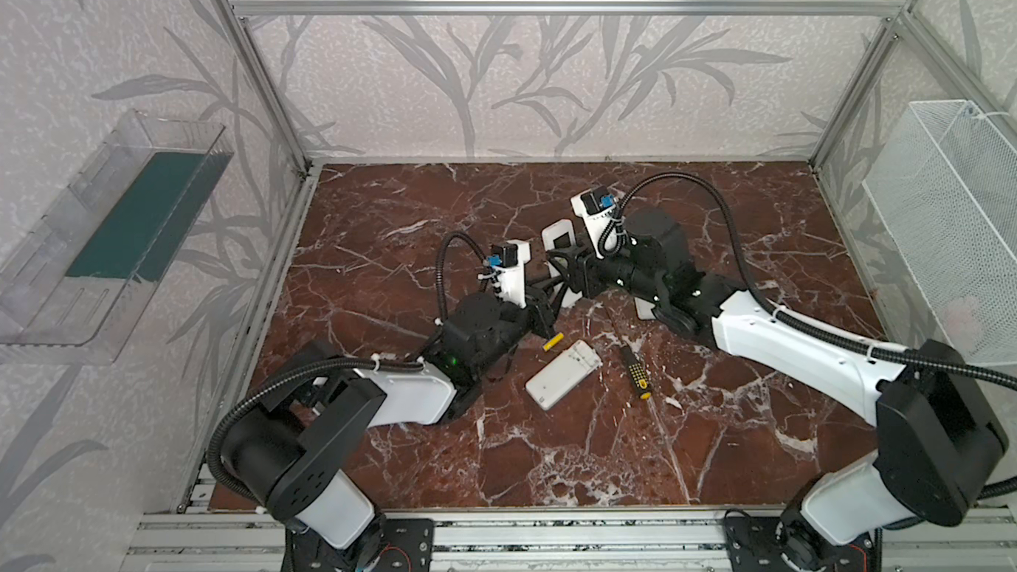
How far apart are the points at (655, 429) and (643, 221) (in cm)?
40.1
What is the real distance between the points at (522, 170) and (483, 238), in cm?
20.9
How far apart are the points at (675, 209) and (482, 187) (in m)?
0.42
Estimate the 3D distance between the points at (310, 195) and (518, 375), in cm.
63.7
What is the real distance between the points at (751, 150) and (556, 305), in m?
0.73
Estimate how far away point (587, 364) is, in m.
0.92
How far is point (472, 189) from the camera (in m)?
1.20
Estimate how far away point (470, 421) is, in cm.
87.7
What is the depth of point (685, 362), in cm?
94.1
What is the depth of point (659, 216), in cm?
66.1
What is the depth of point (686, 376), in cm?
92.5
